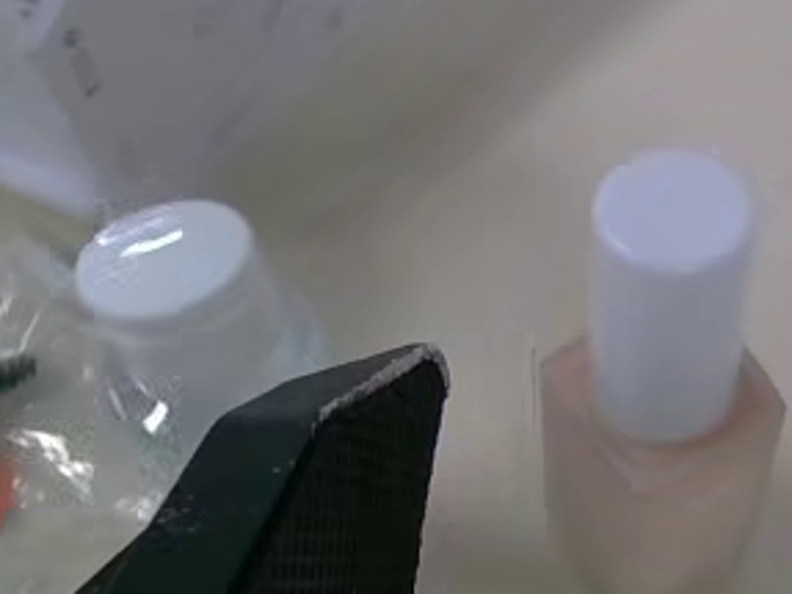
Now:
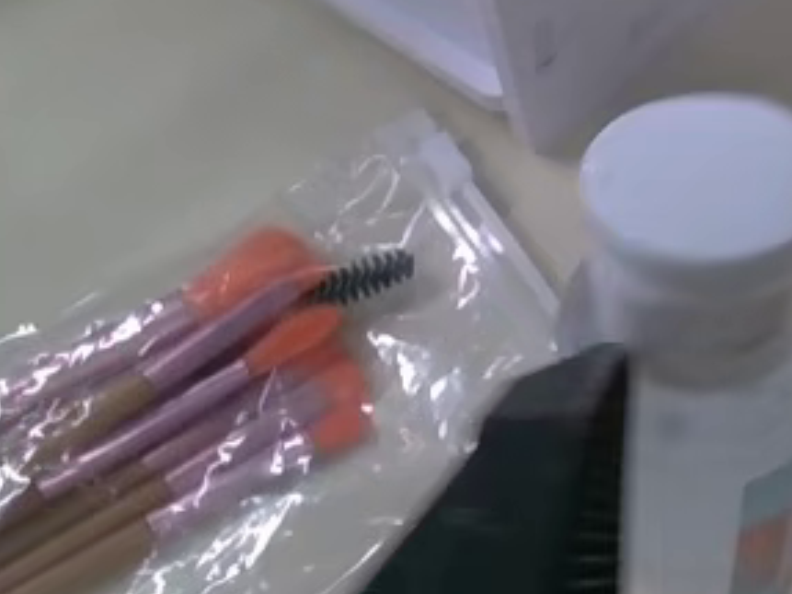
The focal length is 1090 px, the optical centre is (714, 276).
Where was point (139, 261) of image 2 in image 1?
out of view
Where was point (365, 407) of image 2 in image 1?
[9, 491]
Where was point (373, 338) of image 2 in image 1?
[6, 432]
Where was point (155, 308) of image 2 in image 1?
out of view
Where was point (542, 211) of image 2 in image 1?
hidden
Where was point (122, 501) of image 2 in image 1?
out of view
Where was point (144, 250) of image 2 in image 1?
out of view
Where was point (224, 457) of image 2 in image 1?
out of view
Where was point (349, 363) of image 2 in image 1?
out of view
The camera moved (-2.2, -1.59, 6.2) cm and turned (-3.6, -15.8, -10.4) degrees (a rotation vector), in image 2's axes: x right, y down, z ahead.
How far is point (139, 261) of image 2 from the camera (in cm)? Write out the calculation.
In image 1: out of view, so can't triangulate
Estimated depth ≈ 21.7 cm
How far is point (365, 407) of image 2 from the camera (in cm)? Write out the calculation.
In image 1: (9, 491)
Lens distortion: too large to triangulate
Estimated depth ≈ 19.8 cm
